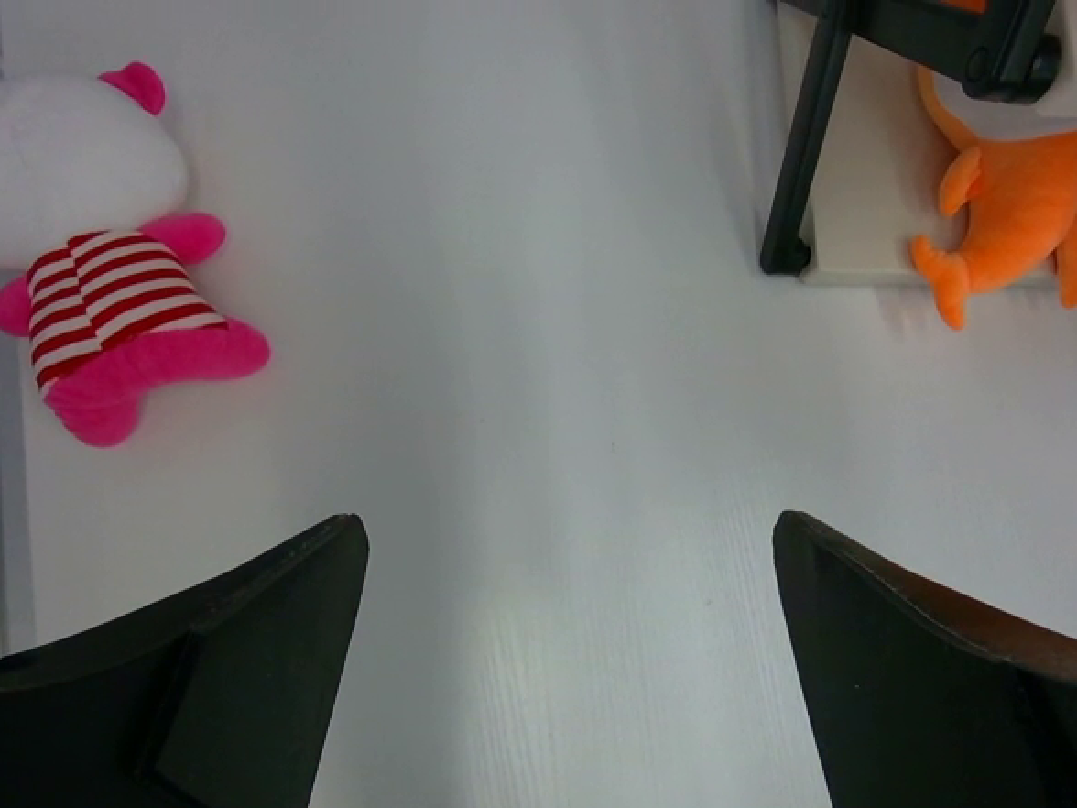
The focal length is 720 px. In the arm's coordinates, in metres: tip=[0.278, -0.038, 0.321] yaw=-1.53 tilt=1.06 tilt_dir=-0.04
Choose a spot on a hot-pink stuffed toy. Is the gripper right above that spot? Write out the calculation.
Hot-pink stuffed toy: pixel (74, 169)
Spot straight below the gripper: (499, 558)
Error right in the image ≈ -0.227 m
Error up in the image ≈ 0.195 m
Image right, in the arm's axes = (cos(yaw), sin(yaw)) = (cos(-1.53), sin(-1.53)) = (0.041, -0.999)
Image up, in the arm's axes = (-sin(yaw), cos(yaw)) = (0.999, 0.041)
Move = error right * image right + error up * image up = -0.227 * (0.041, -0.999) + 0.195 * (0.999, 0.041) = (0.185, 0.235) m
Target = tip + move = (0.278, -0.038) + (0.185, 0.235) = (0.463, 0.197) m
Length of the move = sqrt(0.185^2 + 0.235^2) = 0.299 m
Lined up (within 0.02 m)? 0.299 >= 0.02, so no
